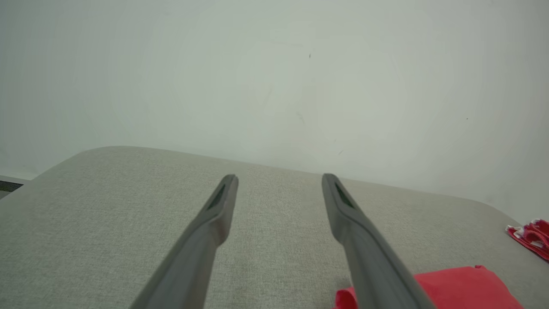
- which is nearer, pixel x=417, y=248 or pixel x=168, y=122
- Pixel x=417, y=248.
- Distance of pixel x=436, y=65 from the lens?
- Roughly 58.5 centimeters.
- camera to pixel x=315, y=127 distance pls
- Roughly 62.8 centimeters.
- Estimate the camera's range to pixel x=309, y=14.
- Roughly 51.2 centimeters.
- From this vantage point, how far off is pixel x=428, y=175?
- Roughly 73.6 centimeters.
